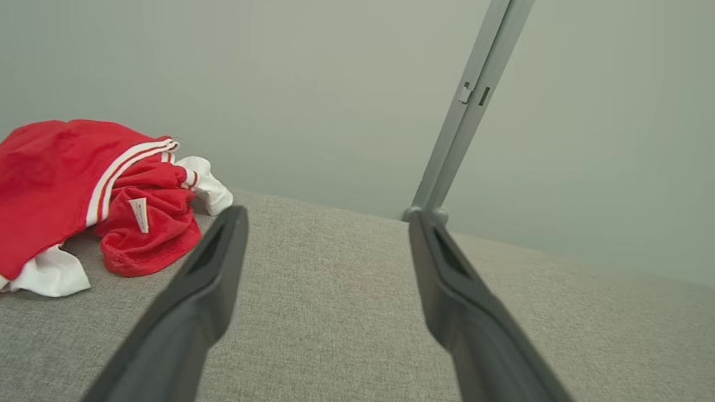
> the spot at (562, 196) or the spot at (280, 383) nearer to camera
the spot at (280, 383)
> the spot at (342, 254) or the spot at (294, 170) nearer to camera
the spot at (342, 254)
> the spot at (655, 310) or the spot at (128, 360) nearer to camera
the spot at (128, 360)
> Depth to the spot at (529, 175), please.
93.2cm
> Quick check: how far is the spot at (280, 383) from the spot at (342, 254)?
16.9cm
